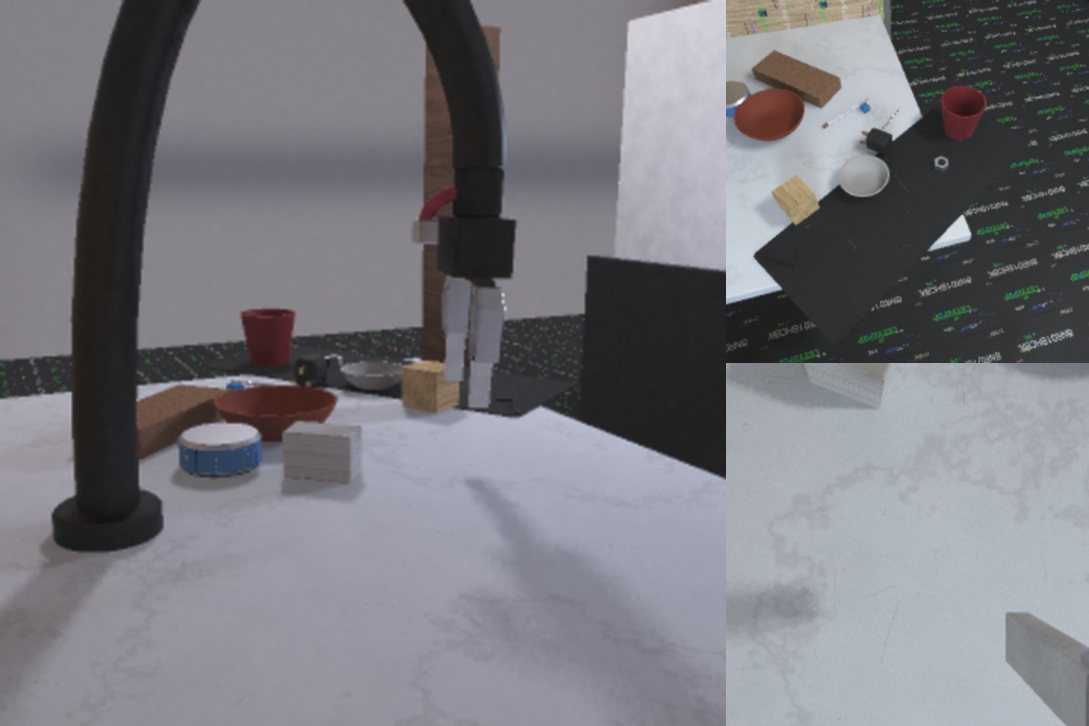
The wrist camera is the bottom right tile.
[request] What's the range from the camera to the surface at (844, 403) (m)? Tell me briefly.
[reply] Depth: 0.222 m.
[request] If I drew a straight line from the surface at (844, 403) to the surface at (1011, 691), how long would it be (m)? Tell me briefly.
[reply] It's about 0.185 m.
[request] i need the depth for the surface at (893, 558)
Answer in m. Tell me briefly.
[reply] Estimated at 0.230 m.
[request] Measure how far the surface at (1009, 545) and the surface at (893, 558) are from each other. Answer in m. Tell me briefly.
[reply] Roughly 0.065 m in a straight line.
